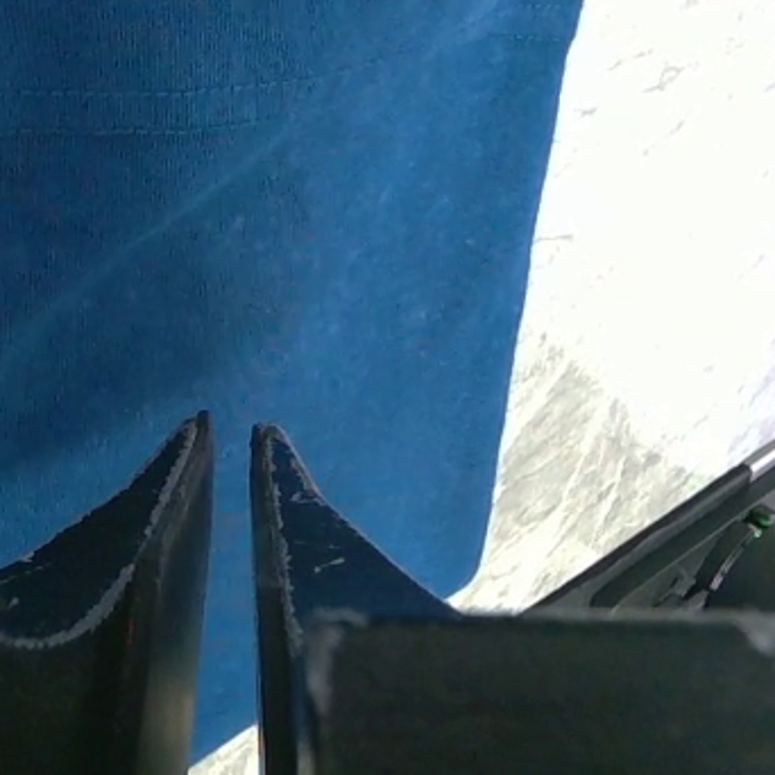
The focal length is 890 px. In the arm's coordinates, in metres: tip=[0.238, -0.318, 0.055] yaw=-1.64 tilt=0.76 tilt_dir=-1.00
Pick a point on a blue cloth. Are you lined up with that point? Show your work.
Blue cloth: at (1, 132)
Going straight down, the gripper lands at: (153, 381)
Gap right in the picture ≈ -0.027 m
Gap up in the picture ≈ 0.051 m
Picture right, in the arm's axes = (cos(yaw), sin(yaw)) = (cos(-1.64), sin(-1.64)) = (-0.069, -0.998)
Picture up, in the arm's axes = (-sin(yaw), cos(yaw)) = (0.998, -0.069)
Move = gap right × picture right + gap up × picture up = -0.027 × (-0.069, -0.998) + 0.051 × (0.998, -0.069) = (0.053, 0.023) m
Goal = tip + move = (0.238, -0.318) + (0.053, 0.023) = (0.291, -0.295) m
Distance to move = √(0.053² + 0.023²) = 0.058 m
Lined up (within 0.02 m)? 0.058 ≥ 0.02, so no
